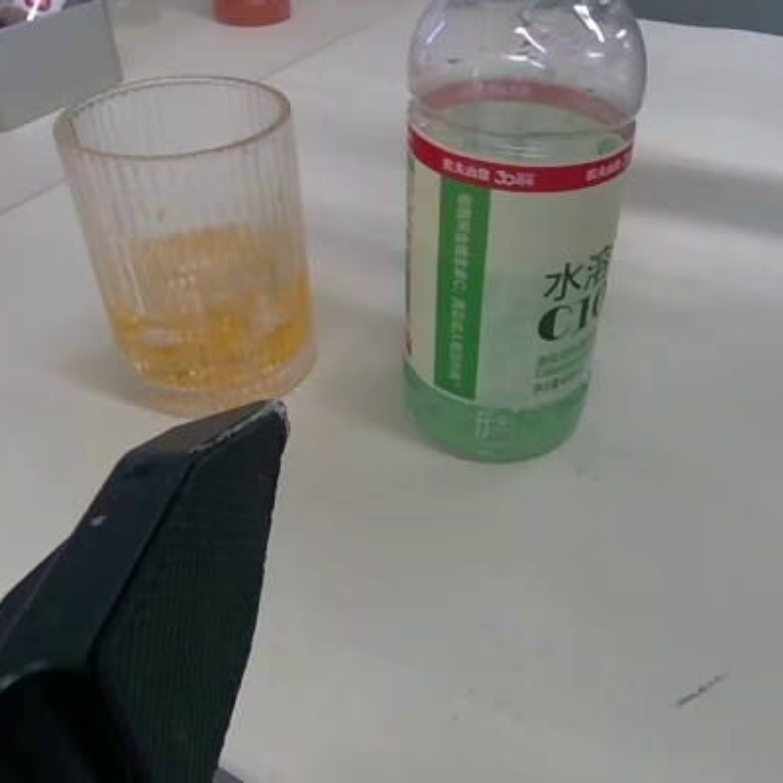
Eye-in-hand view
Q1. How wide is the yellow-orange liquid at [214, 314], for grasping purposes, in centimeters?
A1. Just about 6.4 centimeters.

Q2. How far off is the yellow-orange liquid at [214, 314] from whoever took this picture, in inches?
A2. 9.4 inches, roughly.

